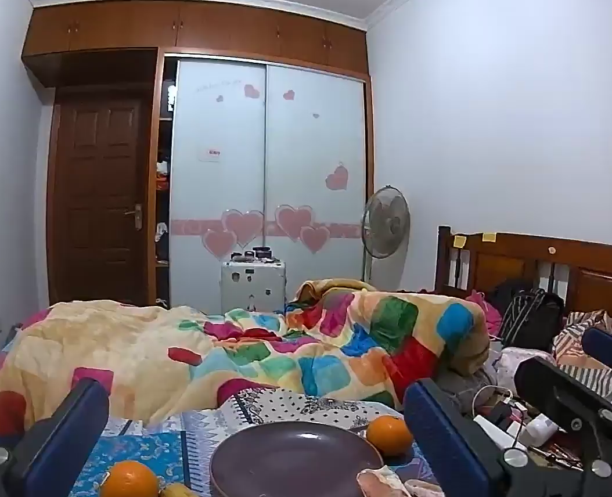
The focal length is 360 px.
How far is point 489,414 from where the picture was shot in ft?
2.379

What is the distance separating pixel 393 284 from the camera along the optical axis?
7.697 ft

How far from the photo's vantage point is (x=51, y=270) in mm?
2322

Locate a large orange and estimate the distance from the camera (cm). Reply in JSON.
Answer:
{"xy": [129, 491], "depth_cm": 23.2}

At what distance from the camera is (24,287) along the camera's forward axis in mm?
1983

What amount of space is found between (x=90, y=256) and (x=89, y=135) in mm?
989

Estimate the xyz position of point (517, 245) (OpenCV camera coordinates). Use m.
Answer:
(0.958, -0.034, 1.412)

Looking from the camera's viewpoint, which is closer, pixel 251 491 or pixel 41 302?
pixel 251 491

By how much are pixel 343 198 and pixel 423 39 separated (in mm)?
1268

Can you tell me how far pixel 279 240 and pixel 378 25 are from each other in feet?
6.087

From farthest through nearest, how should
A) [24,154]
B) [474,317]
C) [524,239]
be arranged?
[24,154], [524,239], [474,317]

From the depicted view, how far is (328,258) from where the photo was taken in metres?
2.501

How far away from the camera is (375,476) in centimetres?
29.8

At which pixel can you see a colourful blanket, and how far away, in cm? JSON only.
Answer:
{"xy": [255, 352], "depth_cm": 86.8}

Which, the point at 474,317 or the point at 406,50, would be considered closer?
the point at 474,317

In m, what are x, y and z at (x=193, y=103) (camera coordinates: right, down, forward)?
(-0.711, -0.973, 2.134)

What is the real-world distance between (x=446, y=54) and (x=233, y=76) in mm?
1389

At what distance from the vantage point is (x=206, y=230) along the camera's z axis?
2214 mm

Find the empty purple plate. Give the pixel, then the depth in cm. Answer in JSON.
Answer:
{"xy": [290, 465], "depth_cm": 36.5}

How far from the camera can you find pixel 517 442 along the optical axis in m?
0.599
